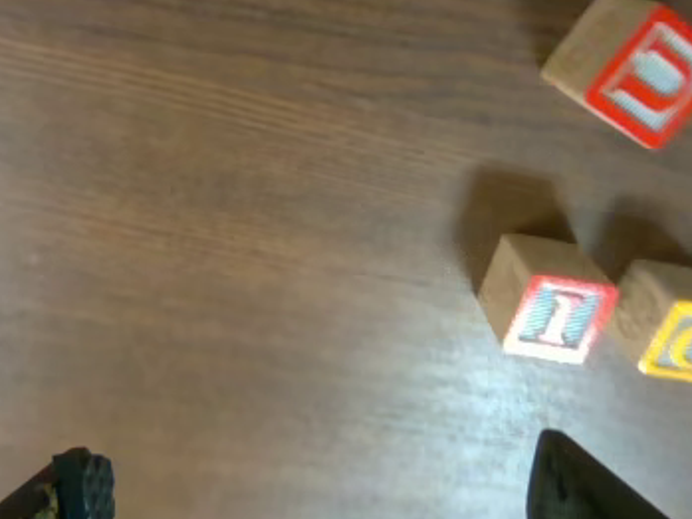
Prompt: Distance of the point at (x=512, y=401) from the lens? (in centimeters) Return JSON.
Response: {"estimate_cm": 27.0}

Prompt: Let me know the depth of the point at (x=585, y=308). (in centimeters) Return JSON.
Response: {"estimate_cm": 21.3}

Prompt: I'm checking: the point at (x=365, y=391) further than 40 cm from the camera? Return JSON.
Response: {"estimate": false}

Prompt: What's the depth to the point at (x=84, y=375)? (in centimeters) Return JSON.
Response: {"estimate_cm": 24.3}

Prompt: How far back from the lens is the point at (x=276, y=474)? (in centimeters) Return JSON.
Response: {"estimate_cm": 27.9}

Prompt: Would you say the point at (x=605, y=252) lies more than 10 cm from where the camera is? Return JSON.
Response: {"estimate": true}

